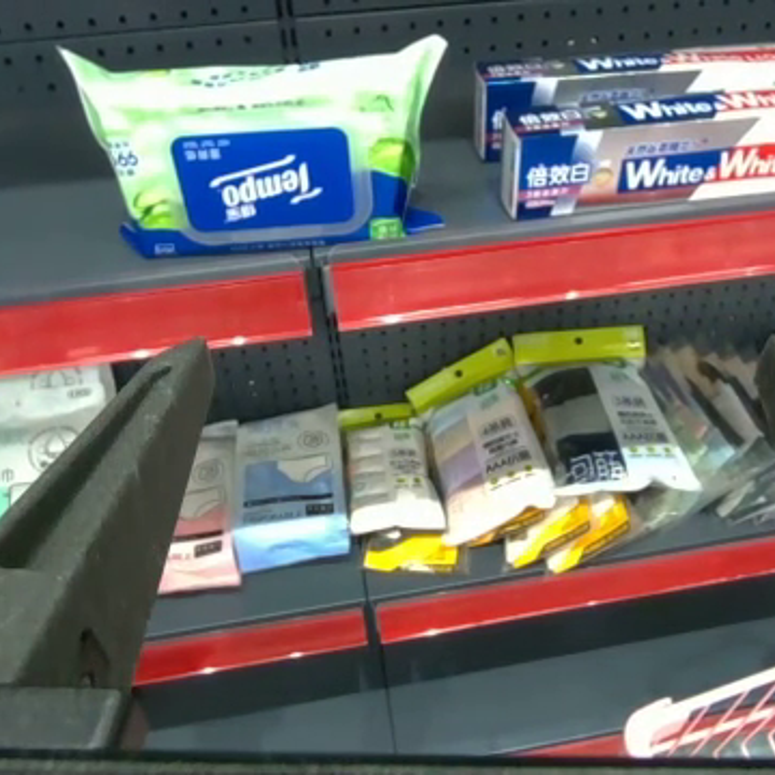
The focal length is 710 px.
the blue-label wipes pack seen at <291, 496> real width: 11.1 cm
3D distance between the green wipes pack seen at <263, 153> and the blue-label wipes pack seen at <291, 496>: 44.9 cm
